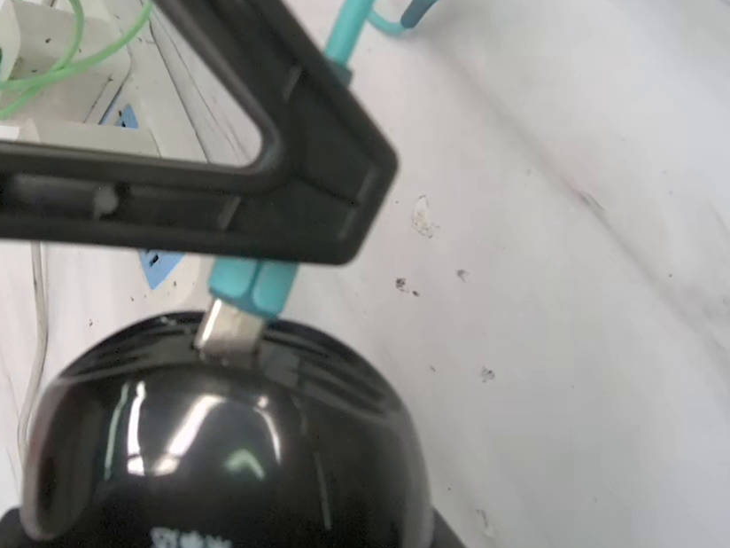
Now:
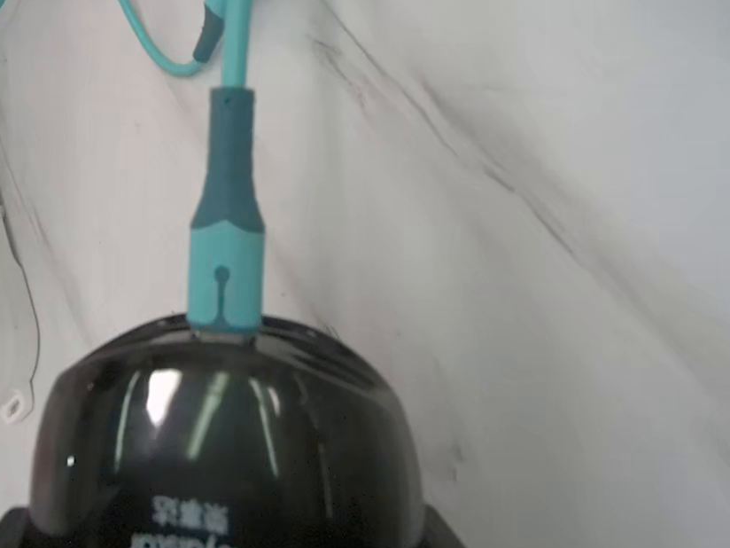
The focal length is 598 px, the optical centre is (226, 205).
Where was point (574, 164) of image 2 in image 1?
out of view
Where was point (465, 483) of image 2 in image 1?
out of view
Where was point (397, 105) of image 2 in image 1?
out of view
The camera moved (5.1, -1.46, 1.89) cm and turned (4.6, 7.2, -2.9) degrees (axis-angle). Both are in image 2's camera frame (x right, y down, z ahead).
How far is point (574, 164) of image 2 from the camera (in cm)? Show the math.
Match in image 1: out of view, so can't triangulate
Depth by eye ≈ 12.4 cm
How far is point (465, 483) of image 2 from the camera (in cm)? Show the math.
Match in image 1: out of view, so can't triangulate
Depth by eye ≈ 13.5 cm
